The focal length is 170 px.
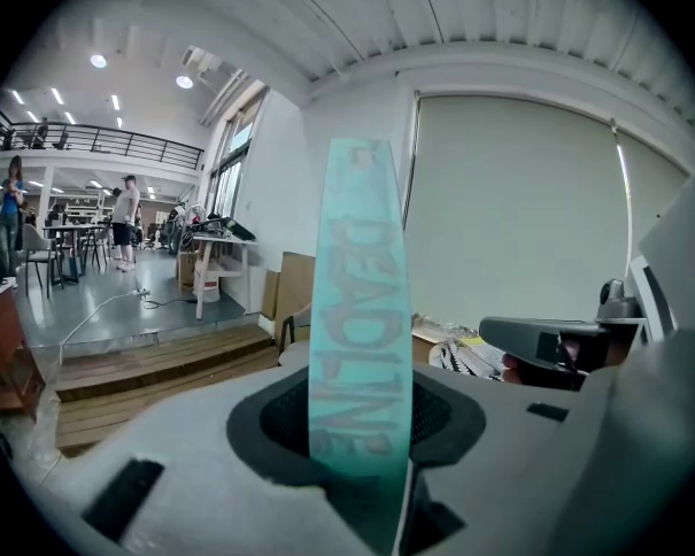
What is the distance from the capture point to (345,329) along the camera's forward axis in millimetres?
64

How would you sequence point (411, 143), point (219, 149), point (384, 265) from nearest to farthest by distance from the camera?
1. point (384, 265)
2. point (411, 143)
3. point (219, 149)

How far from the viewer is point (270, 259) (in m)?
1.743

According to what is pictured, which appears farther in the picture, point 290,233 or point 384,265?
point 290,233

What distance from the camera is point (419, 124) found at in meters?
1.054

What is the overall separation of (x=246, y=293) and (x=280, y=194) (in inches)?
42.76

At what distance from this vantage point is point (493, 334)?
0.384ft

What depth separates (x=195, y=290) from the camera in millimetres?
1746

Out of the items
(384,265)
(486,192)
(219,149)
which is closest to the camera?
(384,265)

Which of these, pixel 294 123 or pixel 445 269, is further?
pixel 294 123

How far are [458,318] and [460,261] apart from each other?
0.388 metres

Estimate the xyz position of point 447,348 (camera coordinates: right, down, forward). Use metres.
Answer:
(0.467, 0.335, 0.706)

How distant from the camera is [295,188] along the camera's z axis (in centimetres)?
150.9

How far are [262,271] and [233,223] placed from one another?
64.2 cm

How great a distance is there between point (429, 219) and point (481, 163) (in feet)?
1.865

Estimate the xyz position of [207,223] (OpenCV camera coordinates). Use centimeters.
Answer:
(-143.6, -55.2, 144.2)

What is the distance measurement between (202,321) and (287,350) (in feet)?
3.267

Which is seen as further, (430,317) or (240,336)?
(240,336)

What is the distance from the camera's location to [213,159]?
407.3 cm

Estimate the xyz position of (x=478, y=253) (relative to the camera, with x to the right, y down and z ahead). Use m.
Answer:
(0.846, -0.158, 0.942)

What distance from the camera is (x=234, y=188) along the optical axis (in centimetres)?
297.8

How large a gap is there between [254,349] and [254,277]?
713 mm

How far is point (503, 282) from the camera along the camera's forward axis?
860 mm
